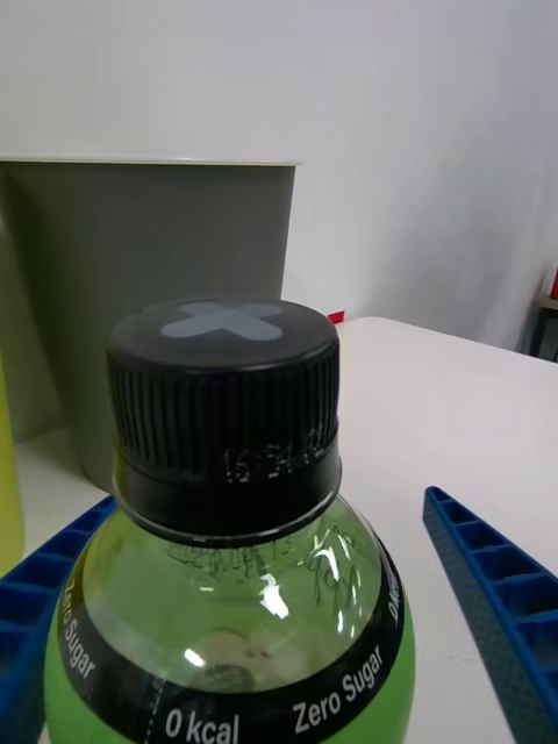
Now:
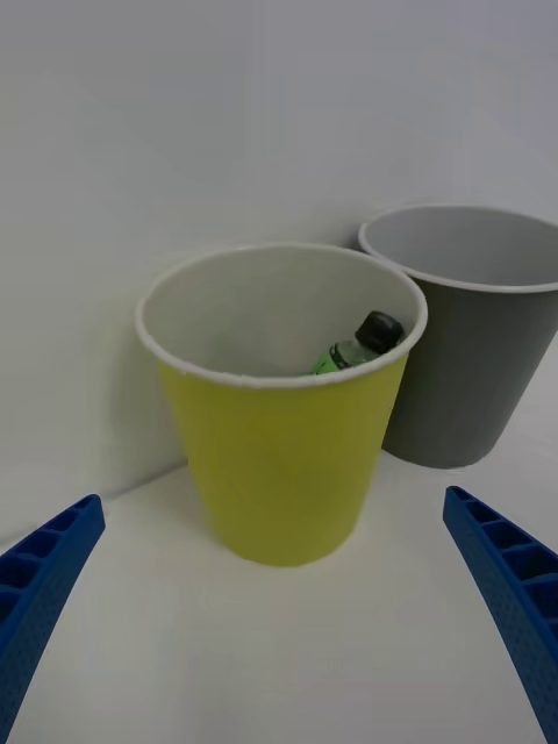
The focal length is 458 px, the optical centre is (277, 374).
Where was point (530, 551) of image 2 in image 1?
on the gripper
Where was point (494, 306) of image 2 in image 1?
[134, 198]
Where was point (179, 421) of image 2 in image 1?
out of view
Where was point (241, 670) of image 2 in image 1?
out of view
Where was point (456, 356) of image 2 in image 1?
[119, 301]
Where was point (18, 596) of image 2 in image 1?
on the gripper
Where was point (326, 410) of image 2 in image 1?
out of view
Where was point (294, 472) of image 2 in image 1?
out of view
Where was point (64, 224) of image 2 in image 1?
out of view
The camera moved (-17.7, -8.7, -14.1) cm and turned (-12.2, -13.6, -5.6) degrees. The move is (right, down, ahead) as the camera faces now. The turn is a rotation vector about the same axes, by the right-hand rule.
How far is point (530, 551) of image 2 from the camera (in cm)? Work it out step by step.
Match in image 1: it moves with the camera, so can't triangulate
Estimated depth ≈ 11.0 cm
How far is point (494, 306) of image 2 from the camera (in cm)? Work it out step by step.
Match in image 1: (134, 198)
Lens distortion: small
Without the rotation = (134, 198) rotated by (12.2, 13.6, 5.6) degrees = (262, 75)
Parallax in x = 262 − 494 = -232 px
Pixels from centre = 262 − 277 = -15 px
Depth = (focal length × move right − pixels from centre × move ahead) ÷ parallax = (458 × (-17.7) − (-15) × (-14.1)) ÷ (-232) = (-8106.6 − 211.5) ÷ (-232) = -8318.1 ÷ (-232) = 35.9 cm
